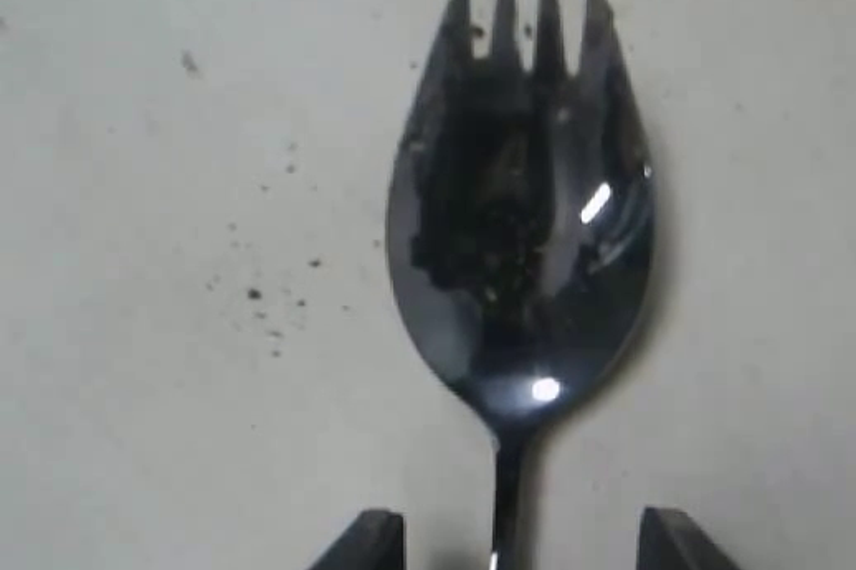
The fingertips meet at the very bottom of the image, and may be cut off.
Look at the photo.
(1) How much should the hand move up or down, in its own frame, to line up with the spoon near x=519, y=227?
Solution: up 4.8 cm
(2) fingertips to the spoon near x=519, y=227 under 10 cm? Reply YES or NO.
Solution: YES
